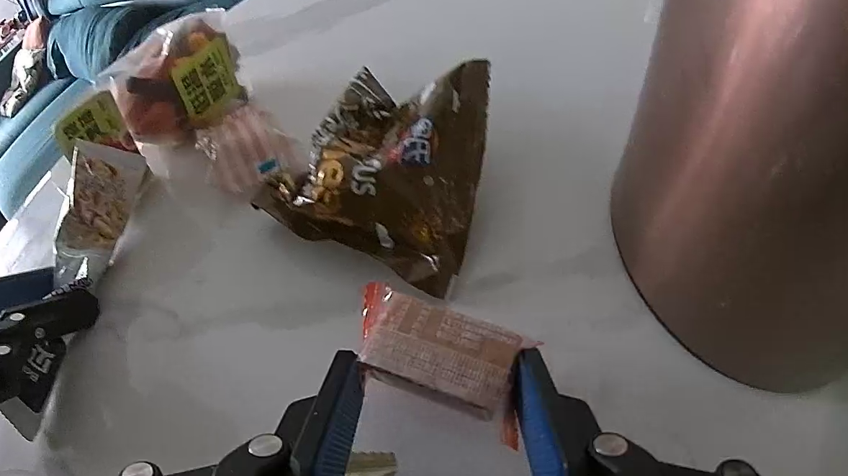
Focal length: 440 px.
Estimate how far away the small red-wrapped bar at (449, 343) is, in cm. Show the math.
Physical size ≈ 2.4 cm
Edges: (430, 395), (462, 312)
Size in pixels = √((462 − 430)² + (395 − 312)²) = 89 px
Distance from the camera = focal length × physical size / size in pixels = 440 × 2.4 / 89 = 11.9 cm
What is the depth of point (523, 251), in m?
0.168
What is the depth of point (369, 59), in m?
0.262
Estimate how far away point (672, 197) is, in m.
0.120
